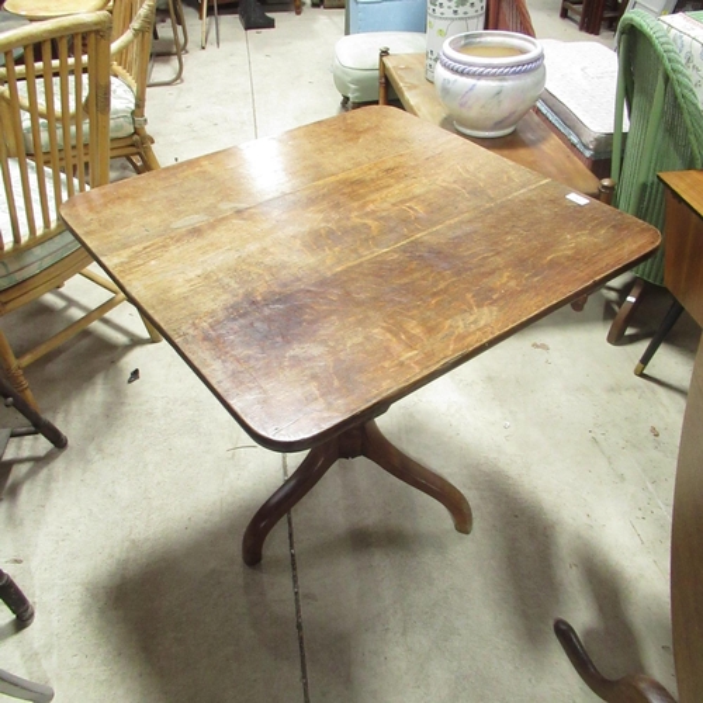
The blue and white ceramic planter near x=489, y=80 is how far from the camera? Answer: Maybe 2.10 m.
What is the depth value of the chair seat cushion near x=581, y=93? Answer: 2.60 m or so.
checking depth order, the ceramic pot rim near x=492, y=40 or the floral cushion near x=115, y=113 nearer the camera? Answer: The ceramic pot rim, by the look of it.
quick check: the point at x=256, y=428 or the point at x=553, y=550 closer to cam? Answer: The point at x=256, y=428 is closer to the camera.
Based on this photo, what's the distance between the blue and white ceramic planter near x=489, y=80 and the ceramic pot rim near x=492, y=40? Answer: 0.13 m or so.
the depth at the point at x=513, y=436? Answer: It's roughly 2.29 m from the lens.
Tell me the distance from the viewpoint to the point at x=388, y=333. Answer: About 1.43 m from the camera.
